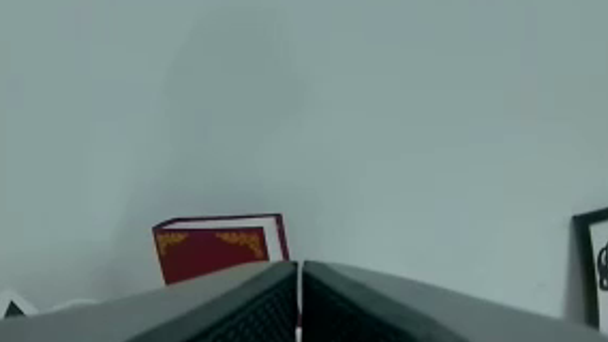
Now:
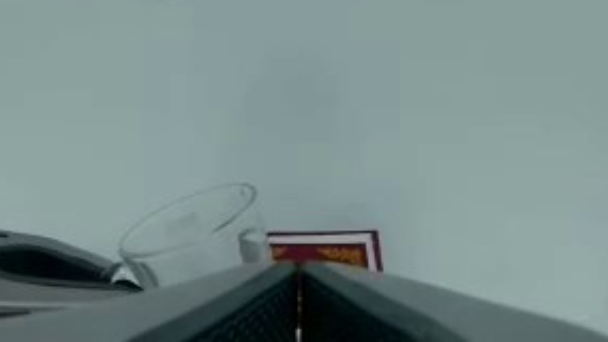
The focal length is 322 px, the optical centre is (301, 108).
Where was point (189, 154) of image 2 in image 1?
[106, 140]
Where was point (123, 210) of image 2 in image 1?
[36, 199]
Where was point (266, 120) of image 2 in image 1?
[179, 102]
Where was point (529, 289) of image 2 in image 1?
[449, 273]
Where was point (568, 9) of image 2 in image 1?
out of view
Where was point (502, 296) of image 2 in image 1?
[421, 280]
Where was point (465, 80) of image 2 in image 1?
[378, 57]
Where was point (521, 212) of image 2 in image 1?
[437, 194]
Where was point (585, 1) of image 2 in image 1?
out of view
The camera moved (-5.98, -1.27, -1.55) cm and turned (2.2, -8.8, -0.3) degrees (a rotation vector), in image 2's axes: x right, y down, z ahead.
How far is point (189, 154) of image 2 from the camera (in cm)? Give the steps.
Same point in image 1: (106, 140)
Lens distortion: too large to triangulate
Depth ≈ 63.3 cm
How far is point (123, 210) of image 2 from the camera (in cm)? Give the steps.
Same point in image 1: (36, 199)
Lens distortion: too large to triangulate
Depth ≈ 52.6 cm
